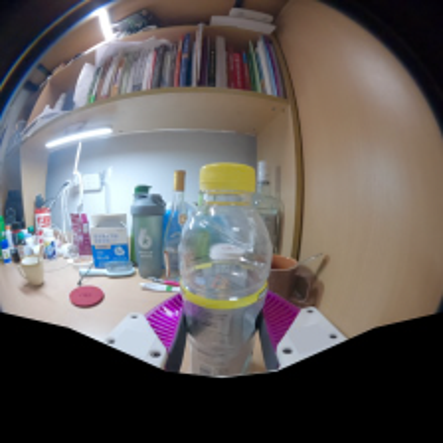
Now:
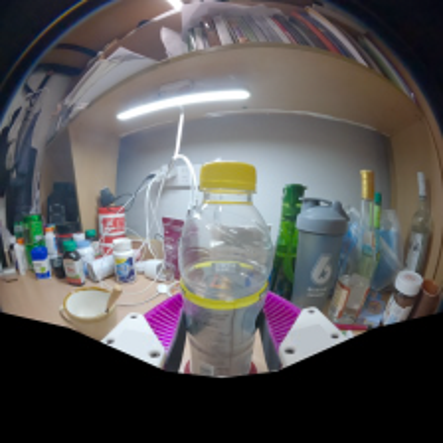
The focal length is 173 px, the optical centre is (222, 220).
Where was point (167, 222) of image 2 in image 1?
[72, 216]
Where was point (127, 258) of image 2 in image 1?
[51, 241]
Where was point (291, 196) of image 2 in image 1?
[137, 193]
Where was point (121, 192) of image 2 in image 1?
[48, 197]
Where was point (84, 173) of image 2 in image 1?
[27, 183]
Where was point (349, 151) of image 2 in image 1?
[214, 152]
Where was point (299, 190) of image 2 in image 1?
[142, 189]
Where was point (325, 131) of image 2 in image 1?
[193, 138]
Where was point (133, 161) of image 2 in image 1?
[57, 171]
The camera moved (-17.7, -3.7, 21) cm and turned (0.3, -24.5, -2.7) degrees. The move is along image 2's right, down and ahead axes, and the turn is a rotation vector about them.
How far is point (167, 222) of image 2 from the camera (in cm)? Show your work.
In image 1: (72, 216)
Lens distortion: too large to triangulate
Estimated depth ≈ 44.1 cm
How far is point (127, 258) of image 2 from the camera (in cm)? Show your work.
In image 1: (51, 241)
Lens distortion: too large to triangulate
Estimated depth ≈ 36.9 cm
